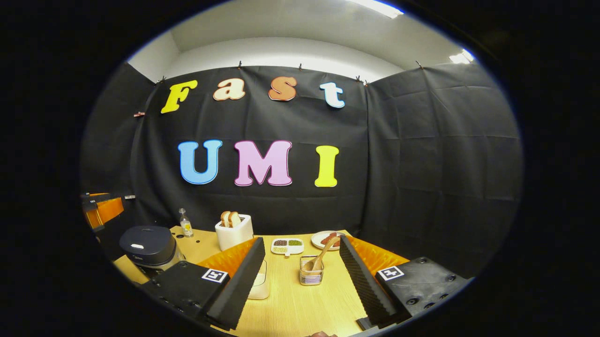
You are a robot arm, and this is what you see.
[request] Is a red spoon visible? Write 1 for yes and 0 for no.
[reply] 0
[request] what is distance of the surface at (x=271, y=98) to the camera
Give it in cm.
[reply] about 95.8 cm
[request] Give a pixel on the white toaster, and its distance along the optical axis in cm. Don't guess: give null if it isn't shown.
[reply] (x=233, y=234), 56.5 cm
